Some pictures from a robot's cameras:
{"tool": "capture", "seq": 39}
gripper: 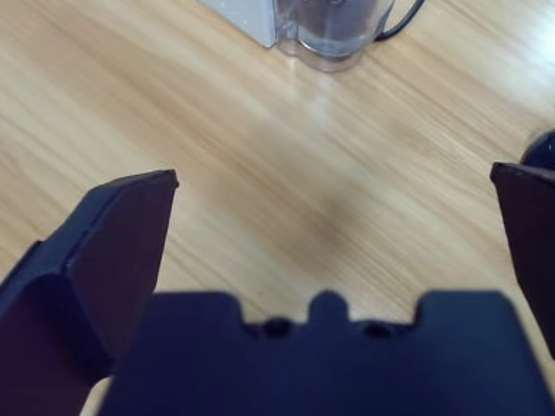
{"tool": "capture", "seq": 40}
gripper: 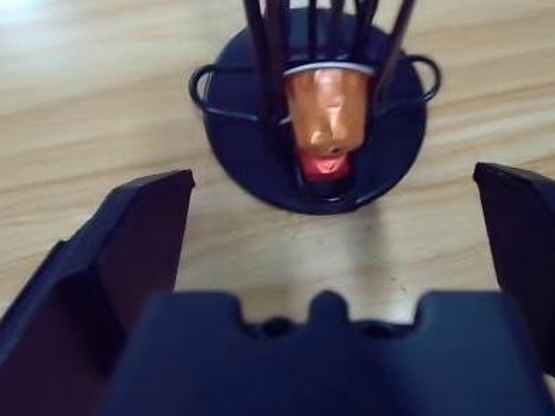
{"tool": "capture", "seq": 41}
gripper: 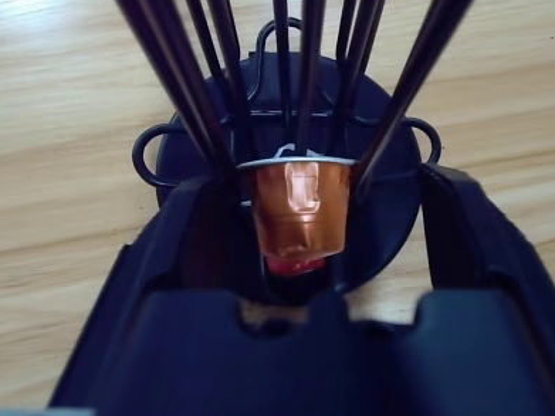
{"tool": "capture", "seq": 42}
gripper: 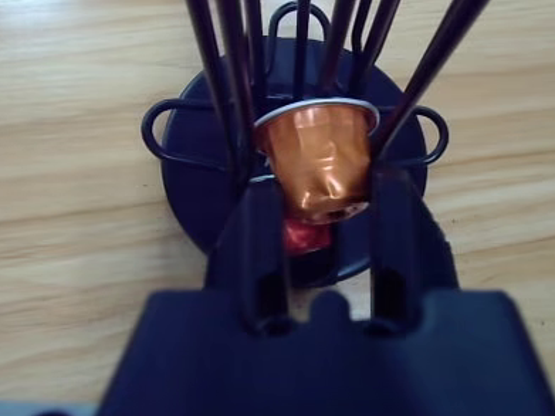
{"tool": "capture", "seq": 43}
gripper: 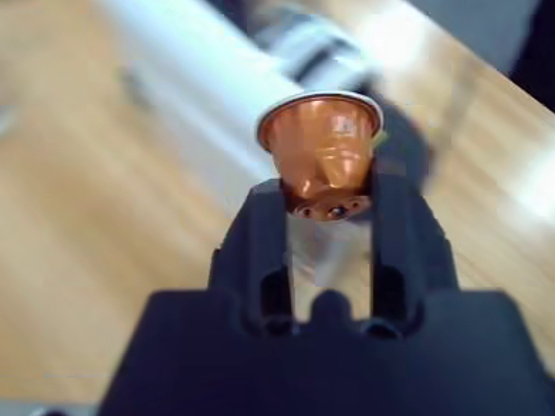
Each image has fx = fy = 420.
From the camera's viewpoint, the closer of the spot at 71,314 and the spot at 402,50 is the spot at 71,314.
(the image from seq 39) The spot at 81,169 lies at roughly 34 centimeters from the camera.
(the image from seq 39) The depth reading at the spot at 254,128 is 34 centimeters.
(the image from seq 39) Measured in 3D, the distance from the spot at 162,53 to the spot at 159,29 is 2 centimeters.
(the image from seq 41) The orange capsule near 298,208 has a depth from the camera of 11 centimeters.
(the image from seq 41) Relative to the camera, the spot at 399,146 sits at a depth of 17 centimeters.
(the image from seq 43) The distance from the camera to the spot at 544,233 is 45 centimeters.
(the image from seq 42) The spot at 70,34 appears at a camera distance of 19 centimeters.
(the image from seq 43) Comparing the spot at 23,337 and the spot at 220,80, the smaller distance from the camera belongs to the spot at 220,80.
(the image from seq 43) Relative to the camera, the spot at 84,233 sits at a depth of 42 centimeters.
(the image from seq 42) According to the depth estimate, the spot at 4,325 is 17 centimeters from the camera.
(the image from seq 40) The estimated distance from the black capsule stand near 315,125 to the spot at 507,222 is 6 centimeters.
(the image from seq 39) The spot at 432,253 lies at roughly 32 centimeters from the camera.
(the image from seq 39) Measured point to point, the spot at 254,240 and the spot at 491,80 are 25 centimeters apart.
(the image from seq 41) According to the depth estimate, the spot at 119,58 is 20 centimeters from the camera.
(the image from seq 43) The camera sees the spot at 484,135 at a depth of 50 centimeters.
